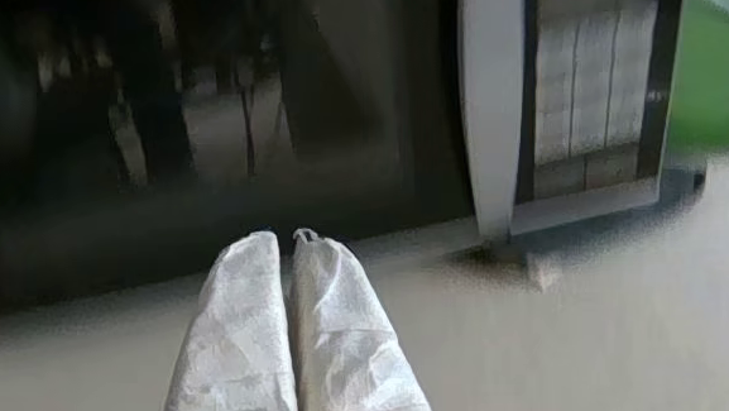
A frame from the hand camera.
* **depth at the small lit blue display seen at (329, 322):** can't see any small lit blue display
